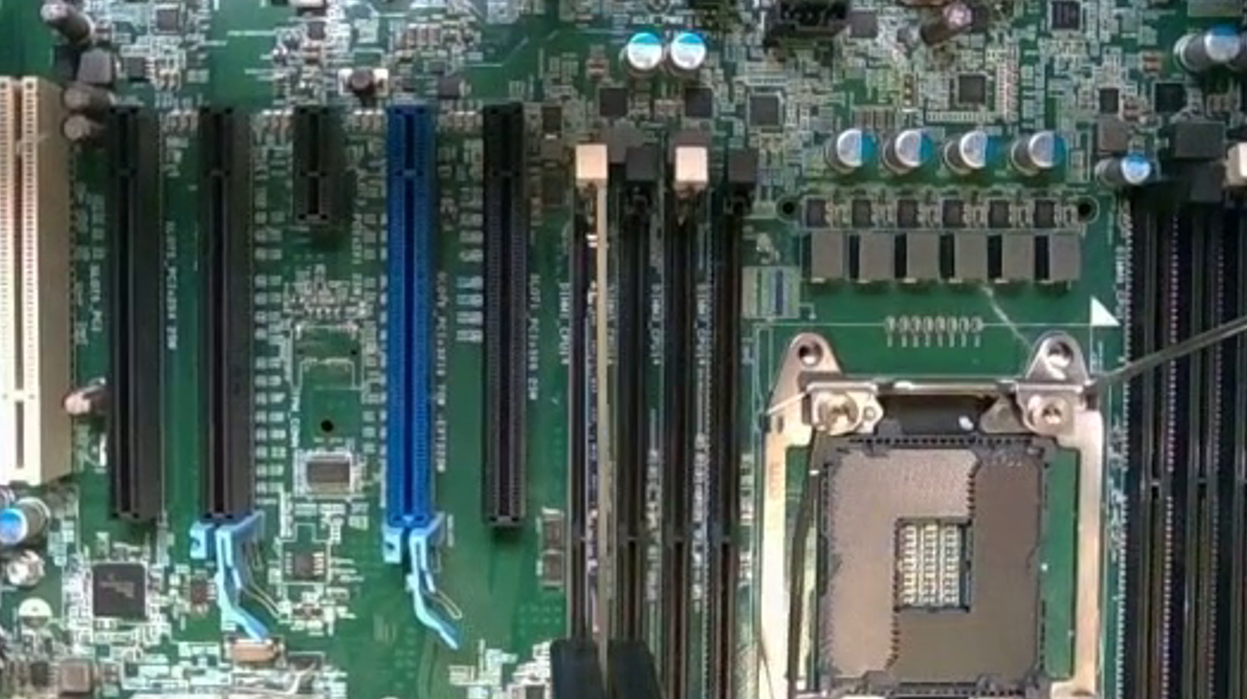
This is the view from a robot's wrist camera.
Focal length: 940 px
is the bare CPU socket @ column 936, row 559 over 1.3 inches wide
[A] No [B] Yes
[B] Yes
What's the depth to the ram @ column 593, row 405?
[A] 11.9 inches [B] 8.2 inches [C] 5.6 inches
[B] 8.2 inches
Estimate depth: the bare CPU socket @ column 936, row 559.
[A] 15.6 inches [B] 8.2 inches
[B] 8.2 inches
